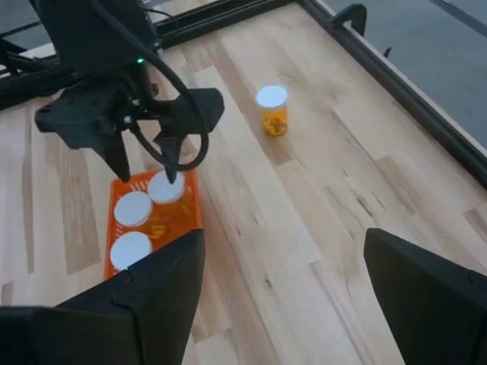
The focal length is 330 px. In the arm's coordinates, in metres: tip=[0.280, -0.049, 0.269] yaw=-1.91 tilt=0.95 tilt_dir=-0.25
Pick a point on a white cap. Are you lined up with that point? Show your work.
White cap: pixel (133, 246)
Spot straight below the gripper: (295, 350)
Error right in the picture ≈ -0.171 m
Error up in the picture ≈ 0.097 m
Picture right, in the arm's axes = (cos(yaw), sin(yaw)) = (cos(-1.91), sin(-1.91)) = (-0.333, -0.943)
Picture up, in the arm's axes = (-sin(yaw), cos(yaw)) = (0.943, -0.333)
Move = error right × picture right + error up × picture up = -0.171 × (-0.333, -0.943) + 0.097 × (0.943, -0.333) = (0.148, 0.129) m
Goal = tip + move = (0.280, -0.049) + (0.148, 0.129) = (0.428, 0.080) m
Length of the move = √(0.148² + 0.129²) = 0.196 m
Lined up (within 0.02 m)? 0.196 ≥ 0.02, so no
